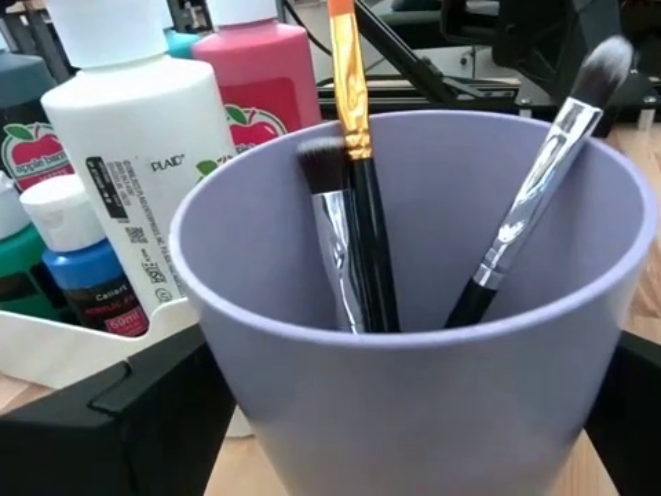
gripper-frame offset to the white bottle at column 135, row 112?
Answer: 2.9 in left; 1.9 in up; 1.3 in forward
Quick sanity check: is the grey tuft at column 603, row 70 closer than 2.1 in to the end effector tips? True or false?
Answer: false
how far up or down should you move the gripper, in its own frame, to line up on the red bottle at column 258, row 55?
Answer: 2.6 in up
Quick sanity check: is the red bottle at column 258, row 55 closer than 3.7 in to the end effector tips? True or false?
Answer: false
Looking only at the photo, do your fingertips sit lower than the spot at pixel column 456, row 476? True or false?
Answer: false
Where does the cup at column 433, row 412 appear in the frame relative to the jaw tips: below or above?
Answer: below
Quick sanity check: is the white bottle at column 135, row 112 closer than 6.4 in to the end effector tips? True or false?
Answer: true
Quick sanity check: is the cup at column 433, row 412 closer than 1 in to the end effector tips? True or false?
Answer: false
